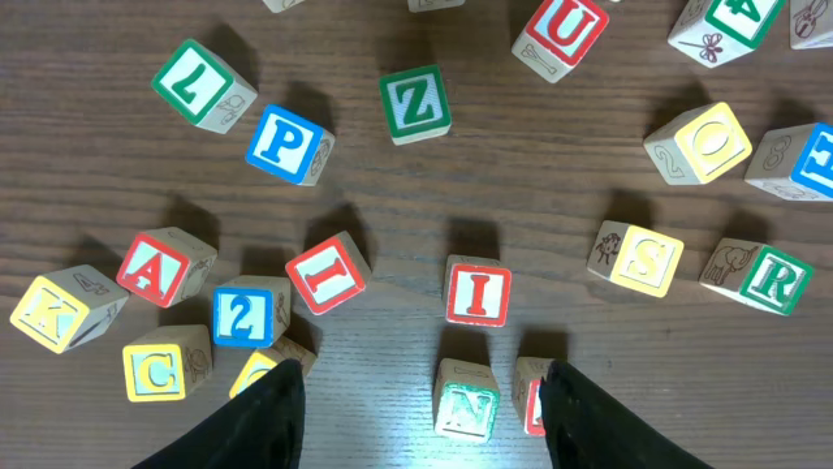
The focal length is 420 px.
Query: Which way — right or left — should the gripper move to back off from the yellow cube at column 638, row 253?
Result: left
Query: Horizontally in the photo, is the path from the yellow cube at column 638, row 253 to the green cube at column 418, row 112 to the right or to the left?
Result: left
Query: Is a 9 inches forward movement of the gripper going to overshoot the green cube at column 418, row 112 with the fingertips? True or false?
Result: true
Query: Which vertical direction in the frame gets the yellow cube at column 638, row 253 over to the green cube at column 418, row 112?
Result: up
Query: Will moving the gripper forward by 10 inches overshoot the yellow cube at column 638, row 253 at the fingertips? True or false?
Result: true
